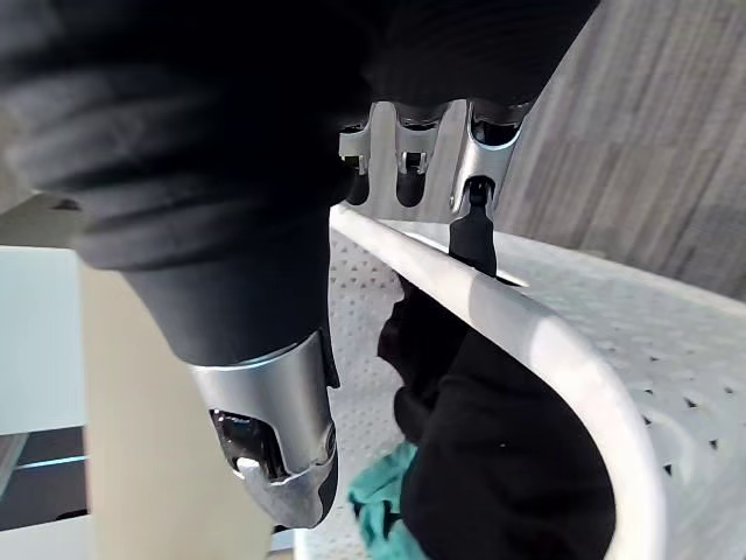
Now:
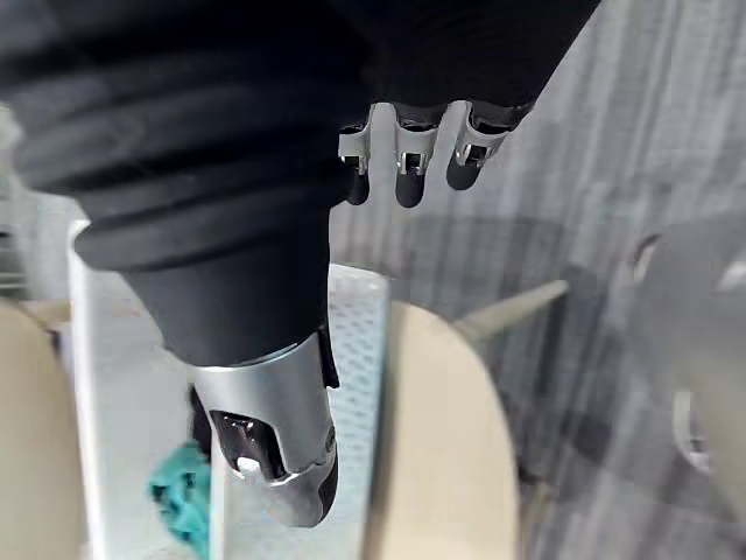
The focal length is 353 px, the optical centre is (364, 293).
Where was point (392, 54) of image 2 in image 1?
on the gripper
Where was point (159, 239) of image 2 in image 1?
on the gripper
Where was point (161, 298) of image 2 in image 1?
on the gripper
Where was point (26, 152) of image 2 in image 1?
on the gripper
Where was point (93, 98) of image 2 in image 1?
on the gripper
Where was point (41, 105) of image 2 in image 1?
on the gripper
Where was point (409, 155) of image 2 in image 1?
on the gripper
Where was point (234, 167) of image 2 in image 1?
on the gripper
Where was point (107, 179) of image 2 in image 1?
on the gripper
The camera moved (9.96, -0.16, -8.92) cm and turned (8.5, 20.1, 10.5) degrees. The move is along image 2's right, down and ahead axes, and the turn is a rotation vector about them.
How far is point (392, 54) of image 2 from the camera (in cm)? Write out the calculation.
Match in image 1: it moves with the camera, so can't triangulate
Depth ≈ 6.0 cm
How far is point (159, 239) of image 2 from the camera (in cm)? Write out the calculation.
Match in image 1: it moves with the camera, so can't triangulate
Depth ≈ 5.1 cm
